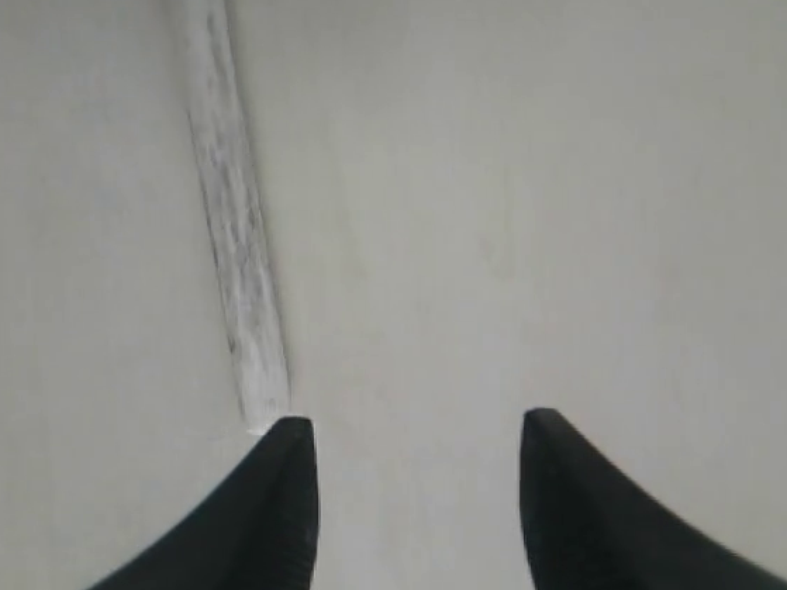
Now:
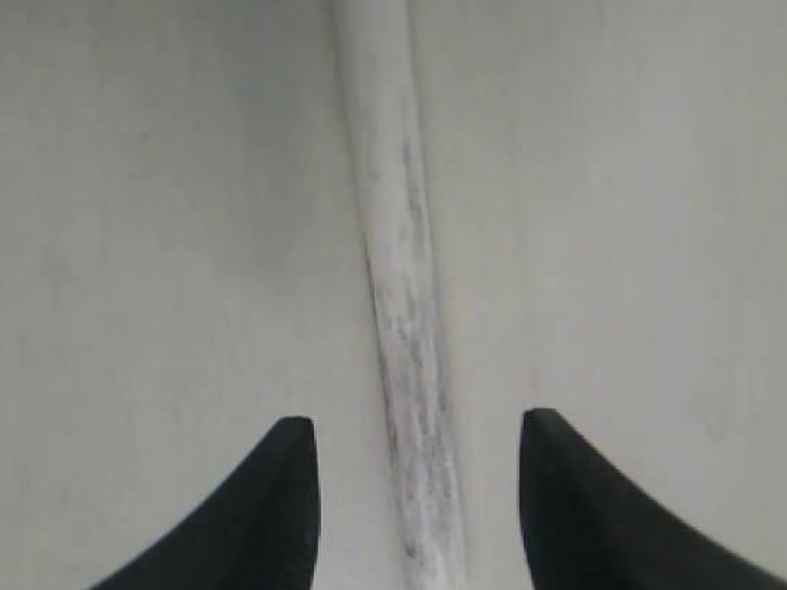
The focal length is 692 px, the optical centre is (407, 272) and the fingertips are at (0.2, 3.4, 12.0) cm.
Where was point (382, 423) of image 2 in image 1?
[207, 235]
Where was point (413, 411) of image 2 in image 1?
[226, 224]
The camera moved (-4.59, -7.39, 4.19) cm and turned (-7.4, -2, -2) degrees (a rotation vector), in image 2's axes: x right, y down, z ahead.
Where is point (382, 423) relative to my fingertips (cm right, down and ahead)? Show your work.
Same point in image 1: (207, 235)
Lens distortion: small
With the camera's turn undone = (207, 235) rotated by (7.4, 2, 2) degrees = (233, 138)
Shift in y = 138 - 423 = -285 px
Pixels from centre = 138 - 272 = -134 px
Depth = (focal length * move down - pixels from centre * move ahead) / shift = (692 * (-7.39) - (-134) * 4.19) / (-285) = (-5113.88 - (-561.46)) / (-285) = -4552.42 / (-285) = 16.0 cm
Right of the camera = (x - centre x) * depth / focal length = (382 - 407) * 16.0 / 692 = -0.6 cm
Down from the camera = (y - centre y) * depth / focal length = (423 - 272) * 16.0 / 692 = 3.5 cm
Offset = (right, down, depth) - fingertips = (-0.6, 3.5, 16.0) - (0.2, 3.4, 12.0) = (-0.8, 0.1, 4.0) cm
Would the fingertips close on that exact spot? no
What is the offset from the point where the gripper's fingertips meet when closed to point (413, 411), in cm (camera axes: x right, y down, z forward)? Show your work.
Same point in image 1: (226, 224)
Lens distortion: small
With the camera's turn undone = (226, 224) rotated by (7.4, 2, 2) degrees = (252, 128)
Shift in y = 128 - 411 = -283 px
Pixels from centre = 128 - 272 = -144 px
Depth = (focal length * move down - pixels from centre * move ahead) / shift = (692 * (-7.39) - (-144) * 4.19) / (-283) = (-5113.88 - (-603.36)) / (-283) = -4510.52 / (-283) = 15.9 cm
Right of the camera = (x - centre x) * depth / focal length = (413 - 407) * 15.9 / 692 = 0.1 cm
Down from the camera = (y - centre y) * depth / focal length = (411 - 272) * 15.9 / 692 = 3.2 cm
Offset = (right, down, depth) - fingertips = (0.1, 3.2, 15.9) - (0.2, 3.4, 12.0) = (-0.1, -0.2, 3.9) cm
Would the fingertips close on that exact spot? no
